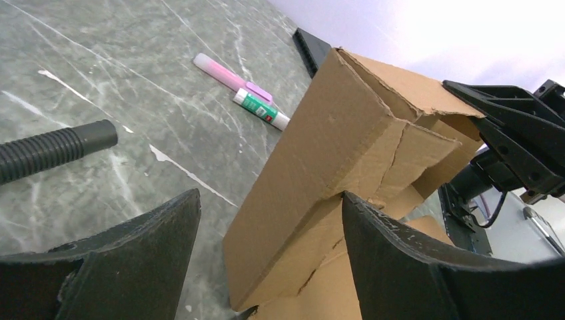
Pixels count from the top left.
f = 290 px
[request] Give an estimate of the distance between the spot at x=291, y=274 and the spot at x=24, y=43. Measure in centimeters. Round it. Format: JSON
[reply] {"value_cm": 31}
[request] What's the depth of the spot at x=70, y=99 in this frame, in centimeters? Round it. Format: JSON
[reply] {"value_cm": 25}
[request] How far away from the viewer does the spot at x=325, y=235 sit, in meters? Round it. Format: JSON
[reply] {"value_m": 0.18}
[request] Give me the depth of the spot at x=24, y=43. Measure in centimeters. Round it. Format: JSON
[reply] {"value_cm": 26}
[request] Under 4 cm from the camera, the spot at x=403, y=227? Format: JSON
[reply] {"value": false}
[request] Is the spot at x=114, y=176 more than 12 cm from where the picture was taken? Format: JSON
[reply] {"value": true}
